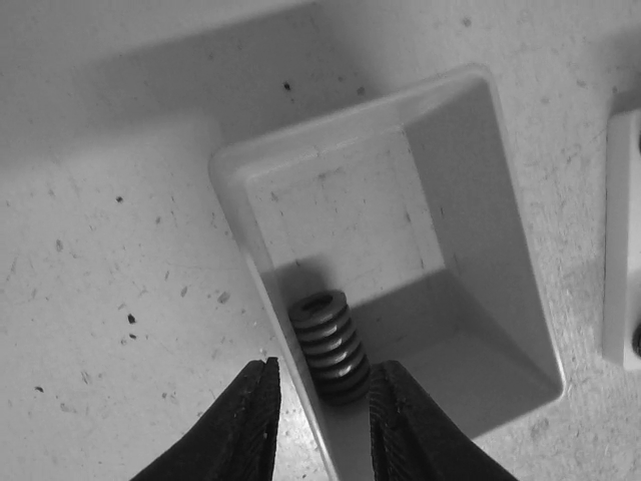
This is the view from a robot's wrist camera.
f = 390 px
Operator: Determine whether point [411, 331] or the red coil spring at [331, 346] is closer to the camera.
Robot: The red coil spring at [331, 346].
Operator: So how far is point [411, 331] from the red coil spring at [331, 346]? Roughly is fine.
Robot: Approx. 6 cm.
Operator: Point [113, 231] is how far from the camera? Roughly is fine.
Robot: Approx. 19 cm.
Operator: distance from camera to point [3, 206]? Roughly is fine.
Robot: Approx. 18 cm.
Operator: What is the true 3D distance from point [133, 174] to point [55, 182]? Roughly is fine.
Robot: Approx. 4 cm.
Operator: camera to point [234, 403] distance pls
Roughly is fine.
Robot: Approx. 7 cm.
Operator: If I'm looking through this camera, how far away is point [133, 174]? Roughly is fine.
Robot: Approx. 19 cm.
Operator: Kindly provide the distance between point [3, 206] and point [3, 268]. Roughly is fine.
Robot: Approx. 3 cm.
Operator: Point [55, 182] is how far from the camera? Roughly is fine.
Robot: Approx. 18 cm.
